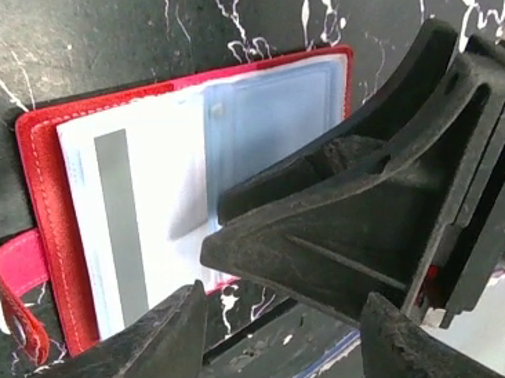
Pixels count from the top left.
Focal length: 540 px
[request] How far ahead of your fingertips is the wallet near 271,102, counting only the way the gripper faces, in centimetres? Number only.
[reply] 11.0
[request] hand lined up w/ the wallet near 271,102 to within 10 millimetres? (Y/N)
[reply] N.
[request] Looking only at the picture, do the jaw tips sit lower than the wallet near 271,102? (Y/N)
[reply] Y.
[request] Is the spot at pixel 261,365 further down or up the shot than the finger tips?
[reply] Down.
